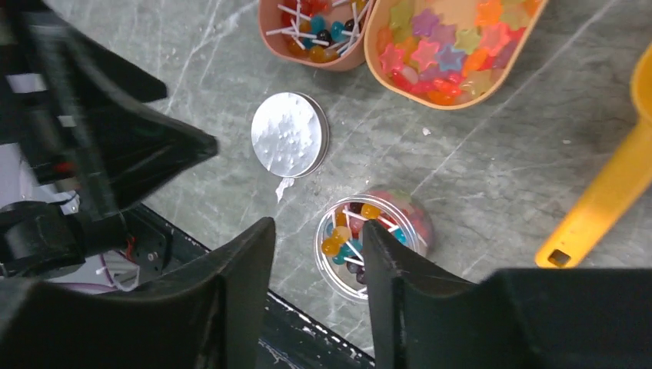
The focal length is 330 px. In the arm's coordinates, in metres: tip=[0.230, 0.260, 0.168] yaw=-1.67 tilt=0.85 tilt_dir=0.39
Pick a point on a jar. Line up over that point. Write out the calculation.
Jar: pixel (404, 218)
Where the gripper would land: (413, 181)
Gap right in the picture: about 0.007 m, after correcting for the viewing angle (in raw pixels, the point is left of the landing spot)
Gap up in the picture: about -0.020 m
Picture right, in the arm's axes = (cos(yaw), sin(yaw)) = (cos(-1.67), sin(-1.67)) = (-0.099, -0.995)
Picture up, in the arm's axes = (-sin(yaw), cos(yaw)) = (0.995, -0.099)
Move = gap right * picture right + gap up * picture up = 0.007 * (-0.099, -0.995) + (-0.020) * (0.995, -0.099) = (-0.021, -0.005) m
Goal = tip + move = (0.230, 0.260) + (-0.021, -0.005) = (0.209, 0.255) m
Distance to move = sqrt((-0.021)^2 + (-0.005)^2) = 0.022 m
Already lined up (within 0.02 m)? 0.022 >= 0.02, so no
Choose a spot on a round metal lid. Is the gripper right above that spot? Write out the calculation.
Round metal lid: pixel (291, 124)
Where the gripper would land: (413, 181)
Gap right in the picture: about -0.116 m
Gap up in the picture: about 0.049 m
Picture right, in the arm's axes = (cos(yaw), sin(yaw)) = (cos(-1.67), sin(-1.67)) = (-0.099, -0.995)
Picture up, in the arm's axes = (-sin(yaw), cos(yaw)) = (0.995, -0.099)
Move = gap right * picture right + gap up * picture up = -0.116 * (-0.099, -0.995) + 0.049 * (0.995, -0.099) = (0.060, 0.111) m
Goal = tip + move = (0.230, 0.260) + (0.060, 0.111) = (0.290, 0.371) m
Distance to move = sqrt(0.060^2 + 0.111^2) = 0.126 m
Lined up (within 0.02 m)? 0.126 >= 0.02, so no
